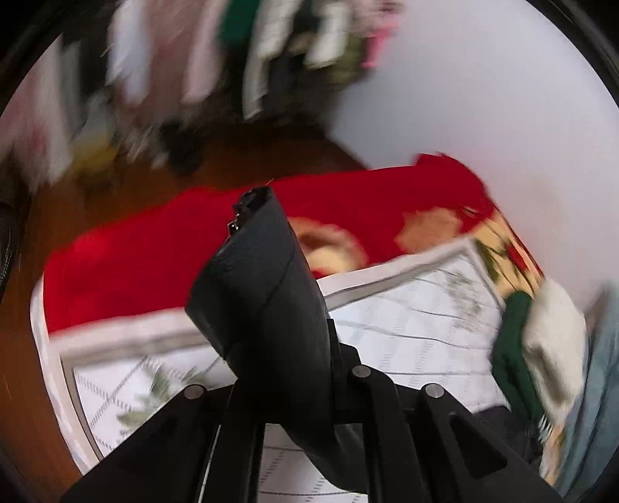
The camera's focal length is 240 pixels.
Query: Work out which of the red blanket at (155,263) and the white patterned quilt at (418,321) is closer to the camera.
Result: red blanket
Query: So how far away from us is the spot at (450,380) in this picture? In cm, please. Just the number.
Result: 33.9
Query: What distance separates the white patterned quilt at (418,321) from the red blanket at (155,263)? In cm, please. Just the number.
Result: 43.2
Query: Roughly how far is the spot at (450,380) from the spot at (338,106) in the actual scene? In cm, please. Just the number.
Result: 168.1
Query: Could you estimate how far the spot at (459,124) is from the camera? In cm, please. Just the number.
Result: 90.1
